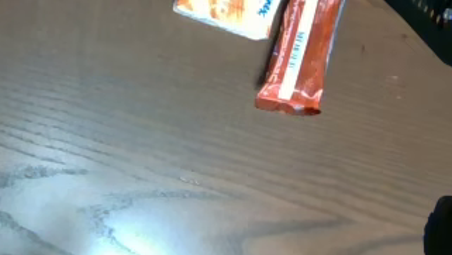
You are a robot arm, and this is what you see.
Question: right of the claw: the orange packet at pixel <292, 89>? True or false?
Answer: True.

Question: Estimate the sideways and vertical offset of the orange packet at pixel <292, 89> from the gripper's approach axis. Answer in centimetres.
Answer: Move 6.5 centimetres to the right and 10.1 centimetres down.

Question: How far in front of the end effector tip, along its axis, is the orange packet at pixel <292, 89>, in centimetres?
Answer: 23.3 centimetres along the approach axis.

